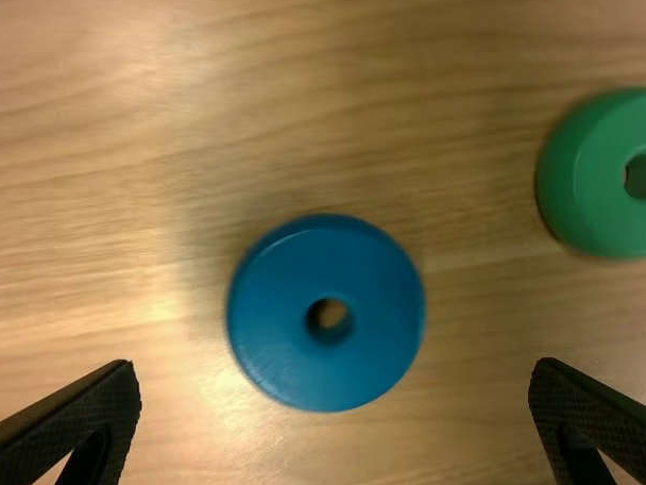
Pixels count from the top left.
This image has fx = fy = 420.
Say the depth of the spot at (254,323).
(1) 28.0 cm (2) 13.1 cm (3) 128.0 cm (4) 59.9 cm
2
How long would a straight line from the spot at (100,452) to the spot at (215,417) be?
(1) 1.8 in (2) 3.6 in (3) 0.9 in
2
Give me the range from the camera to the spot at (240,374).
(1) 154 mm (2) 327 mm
1
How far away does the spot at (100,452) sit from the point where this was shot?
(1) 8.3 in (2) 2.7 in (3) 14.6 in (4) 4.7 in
2
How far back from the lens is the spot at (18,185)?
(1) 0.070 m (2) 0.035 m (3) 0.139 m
3
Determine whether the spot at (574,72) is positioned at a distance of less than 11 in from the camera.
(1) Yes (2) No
1
